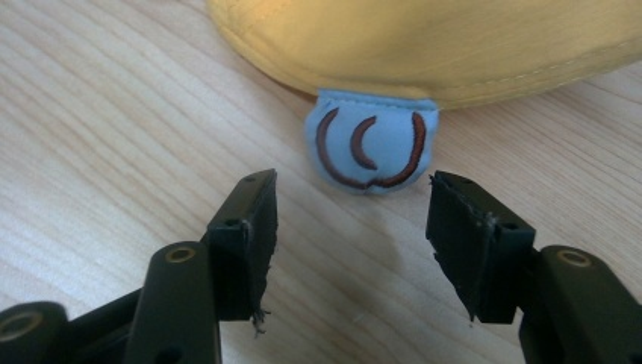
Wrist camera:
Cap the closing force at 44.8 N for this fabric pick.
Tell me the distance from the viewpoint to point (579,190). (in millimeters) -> The camera is 140 mm from point (579,190).
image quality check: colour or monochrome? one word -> Colour
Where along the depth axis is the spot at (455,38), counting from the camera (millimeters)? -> It's about 82 mm away.
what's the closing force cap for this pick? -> 44.8 N
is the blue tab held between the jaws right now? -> No, not gripped yet
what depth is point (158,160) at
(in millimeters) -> The camera is 120 mm from point (158,160).
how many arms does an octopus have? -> An octopus has eight arms.
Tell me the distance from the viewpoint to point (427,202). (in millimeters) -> 129 mm or so.
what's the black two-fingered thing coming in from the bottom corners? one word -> Gripper
